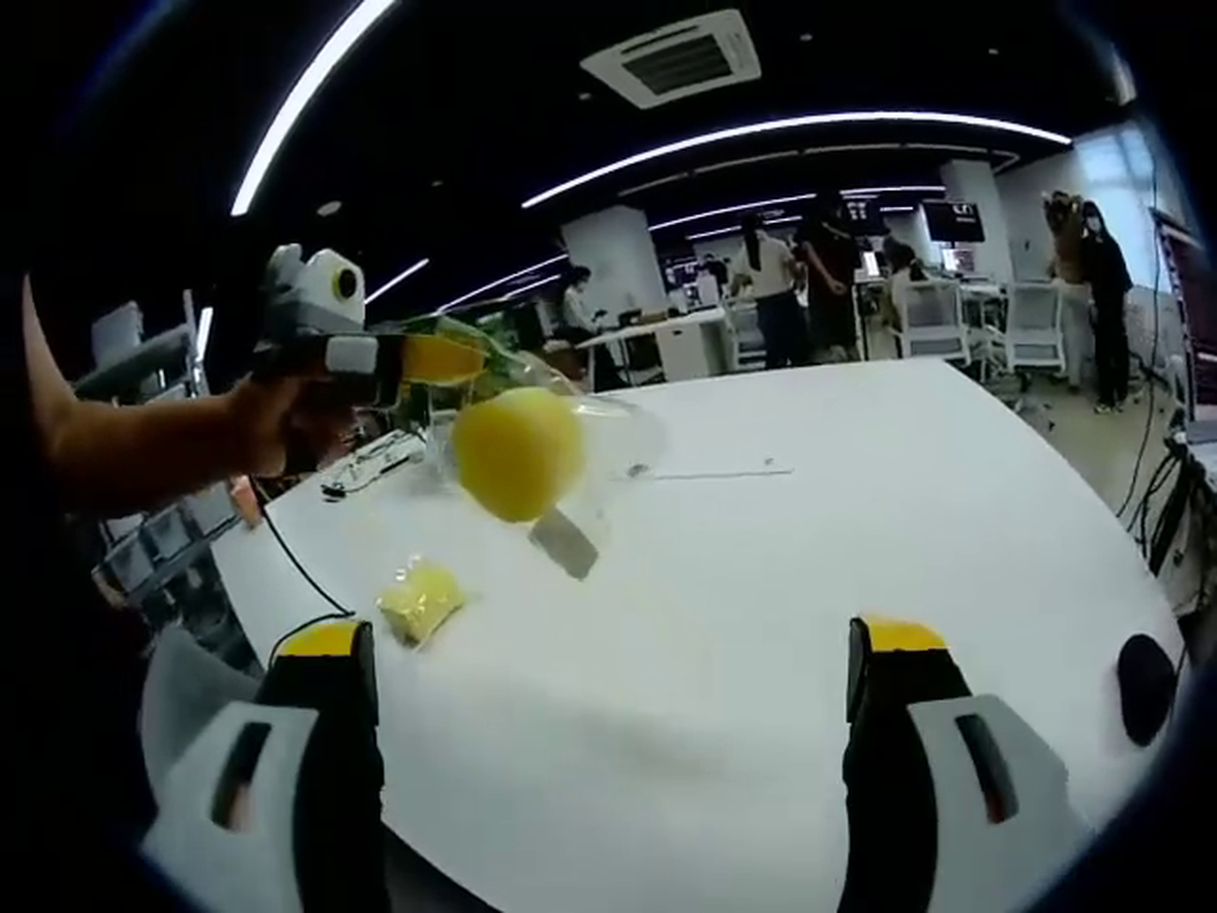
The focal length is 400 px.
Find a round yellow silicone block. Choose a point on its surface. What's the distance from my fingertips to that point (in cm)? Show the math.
Where the fingertips would meet: at (645, 614), depth ≈ 12.8 cm
Round yellow silicone block: at (518, 442), depth ≈ 21.0 cm
Forward = object depth - fingertip depth = 21.0 - 12.8 = 8.2 cm
Right of the fingertips ≈ -6.1 cm
Down from the fingertips ≈ -6.0 cm
Total distance = √(forward² + right² + down²) = √(8.2² + (-6.1)² + (-6.0)²) = 11.9 cm
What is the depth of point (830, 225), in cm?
190.7
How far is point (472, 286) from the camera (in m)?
5.194
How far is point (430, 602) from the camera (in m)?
0.391
